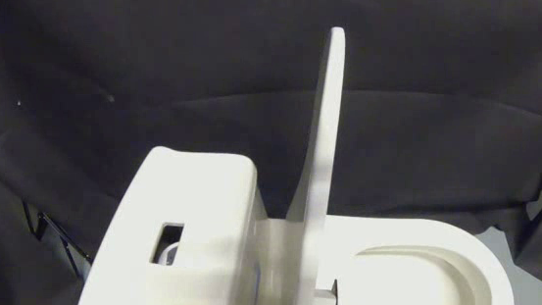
(1) Tell me the distance from the camera to point 164,237. [inches]
Solution: 15.9 in.
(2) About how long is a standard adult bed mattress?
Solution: About 2 metres
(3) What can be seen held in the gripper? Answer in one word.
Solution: Nothing
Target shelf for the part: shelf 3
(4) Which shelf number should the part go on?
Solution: The part should go on shelf 3.
(5) Between point 138,287 and point 464,222, which is further from where the shot was taken?
Solution: Point 464,222.
(6) How far is the tank at 176,255 from where the picture was taken? [inches]
Solution: 14.6 in.
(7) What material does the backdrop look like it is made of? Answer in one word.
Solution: Fabric
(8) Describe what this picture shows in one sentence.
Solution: A white toilet-shaped object with a boxy tank on the left, an upright lid and a rounded bowl on the right stands in front of dark cloth.
(9) At what distance from the camera does the bowl at 421,294 appear? [inches]
Solution: 22.9 in.
